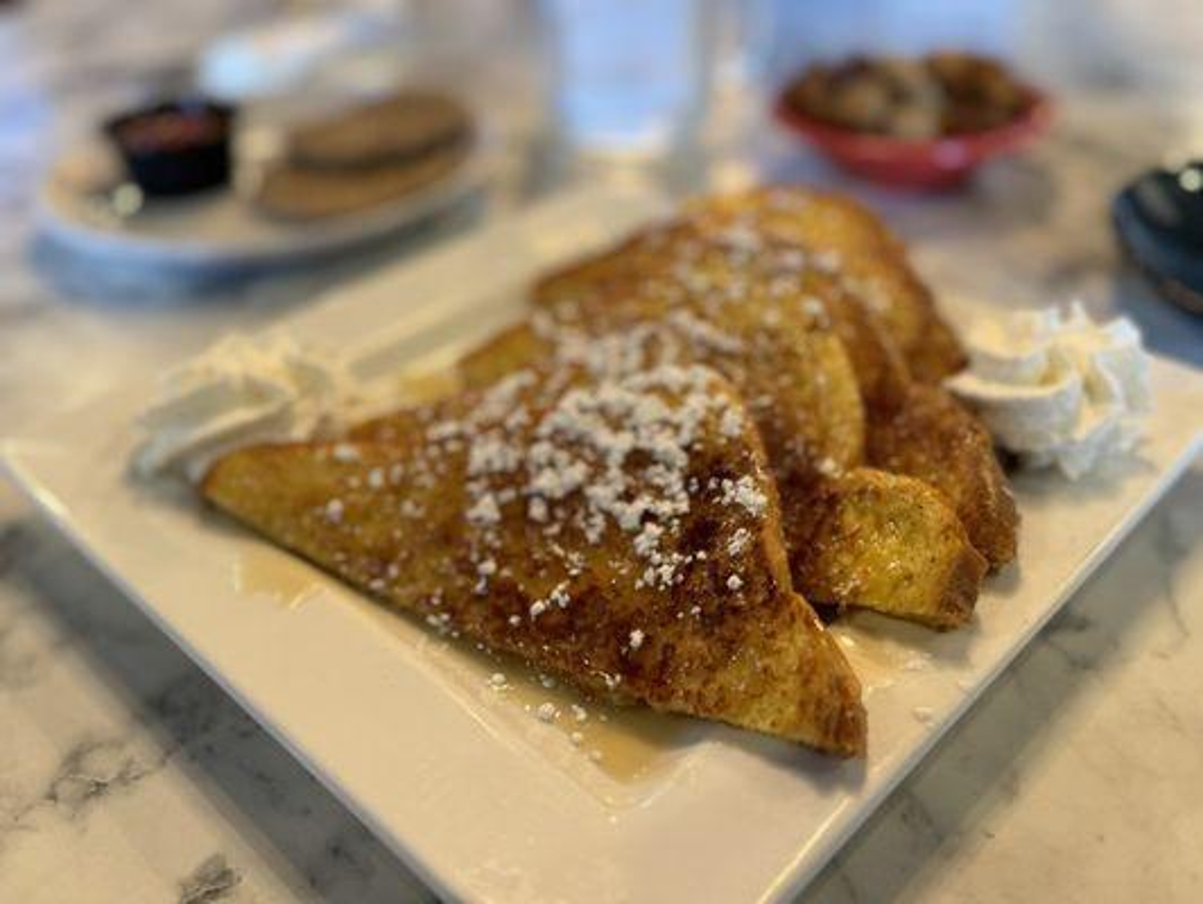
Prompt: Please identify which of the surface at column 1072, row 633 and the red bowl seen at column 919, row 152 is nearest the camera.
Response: The surface at column 1072, row 633.

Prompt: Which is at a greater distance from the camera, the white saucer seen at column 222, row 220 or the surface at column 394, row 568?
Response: The white saucer seen at column 222, row 220.

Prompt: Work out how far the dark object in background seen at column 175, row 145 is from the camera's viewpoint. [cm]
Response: 74.9 cm.

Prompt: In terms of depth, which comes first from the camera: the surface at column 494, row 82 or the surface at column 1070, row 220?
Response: The surface at column 1070, row 220.

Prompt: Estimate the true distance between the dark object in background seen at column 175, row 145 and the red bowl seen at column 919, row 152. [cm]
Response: 32.2 cm.

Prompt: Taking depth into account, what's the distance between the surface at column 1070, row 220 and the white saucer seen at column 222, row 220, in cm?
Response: 36.8 cm.

